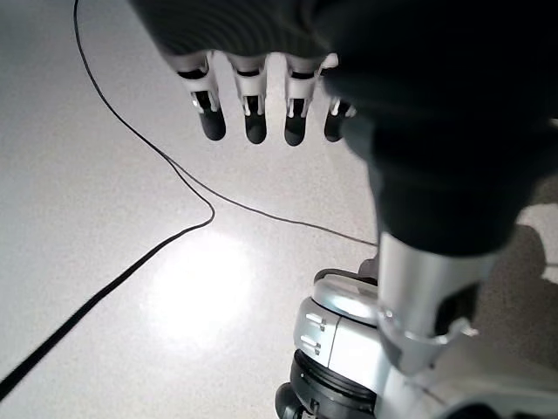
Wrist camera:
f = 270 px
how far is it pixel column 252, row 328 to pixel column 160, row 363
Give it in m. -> 0.208 m.
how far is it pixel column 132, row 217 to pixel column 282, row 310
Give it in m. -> 0.421 m.
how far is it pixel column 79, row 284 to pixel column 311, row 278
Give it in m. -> 0.533 m.
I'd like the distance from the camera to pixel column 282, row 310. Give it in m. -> 0.563 m.
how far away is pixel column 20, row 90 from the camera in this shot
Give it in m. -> 0.776 m.
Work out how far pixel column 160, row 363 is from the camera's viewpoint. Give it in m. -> 0.571 m.
